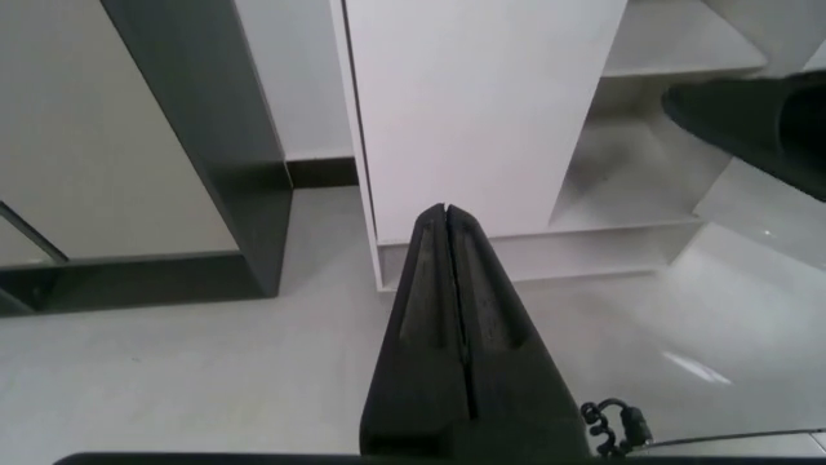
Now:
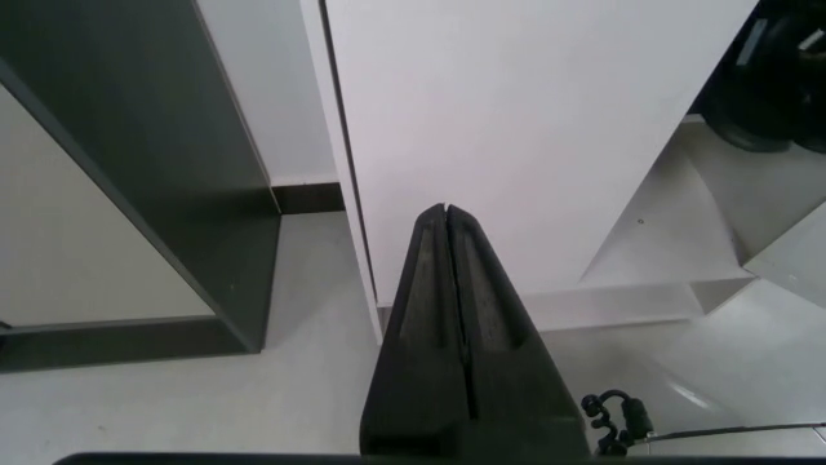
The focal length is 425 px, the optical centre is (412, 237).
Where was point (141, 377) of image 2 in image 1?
[172, 321]
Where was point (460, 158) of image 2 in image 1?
[438, 93]
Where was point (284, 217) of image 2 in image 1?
[296, 191]
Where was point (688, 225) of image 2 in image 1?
[646, 181]
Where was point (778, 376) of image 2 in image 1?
[734, 317]
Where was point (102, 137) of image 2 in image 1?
[167, 78]
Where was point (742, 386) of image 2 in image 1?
[702, 325]
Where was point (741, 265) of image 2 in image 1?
[690, 211]
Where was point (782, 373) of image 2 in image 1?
[737, 314]
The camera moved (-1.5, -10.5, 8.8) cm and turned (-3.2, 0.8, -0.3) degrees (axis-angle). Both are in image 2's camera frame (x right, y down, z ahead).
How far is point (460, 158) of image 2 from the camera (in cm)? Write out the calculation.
Match in image 1: (438, 93)
Lens distortion: small
Without the rotation = (438, 93) rotated by (3.2, -0.8, 0.3) degrees = (433, 66)
Parallax in y = 66 - 158 = -92 px
Pixels from centre = 66 - 237 = -171 px
Depth = (focal length * move down - pixels from centre * move ahead) / parallax = (425 * (-10.5) - (-171) * 8.8) / (-92) = (-4462.5 - (-1504.8)) / (-92) = -2957.7 / (-92) = 32.1 cm
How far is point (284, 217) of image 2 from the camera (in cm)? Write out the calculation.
Match in image 1: (296, 191)
Lens distortion: small
Without the rotation = (296, 191) rotated by (3.2, -0.8, 0.3) degrees = (289, 166)
Parallax in y = 166 - 217 = -51 px
Pixels from centre = 166 - 237 = -71 px
Depth = (focal length * move down - pixels from centre * move ahead) / parallax = (425 * (-10.5) - (-71) * 8.8) / (-51) = (-4462.5 - (-624.8)) / (-51) = -3837.7 / (-51) = 75.2 cm
